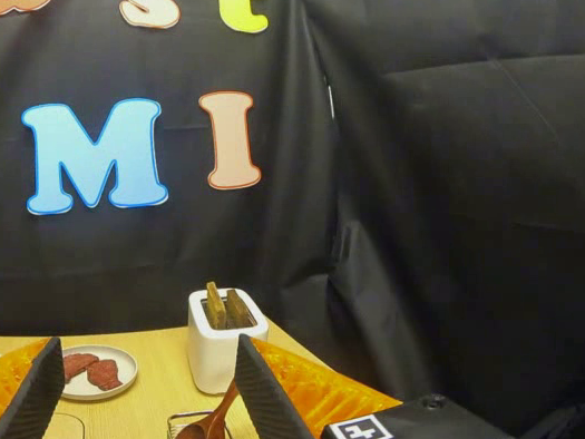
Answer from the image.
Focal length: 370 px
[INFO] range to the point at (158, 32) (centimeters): 85.5
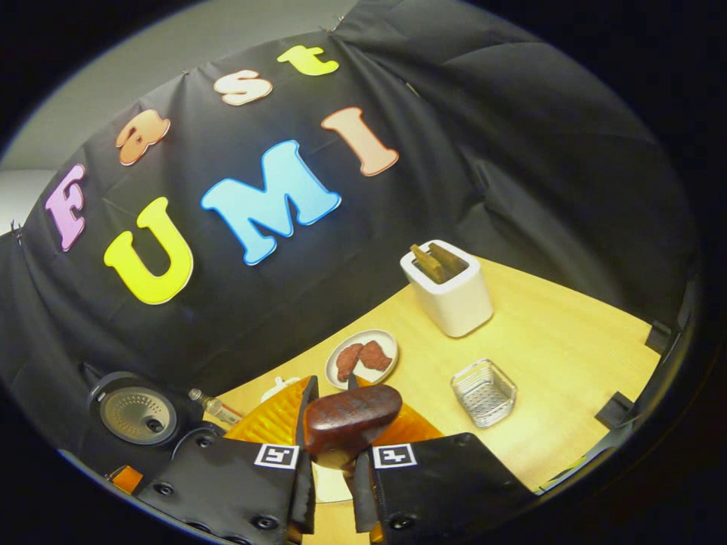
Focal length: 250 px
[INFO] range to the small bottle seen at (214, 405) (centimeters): 44.6
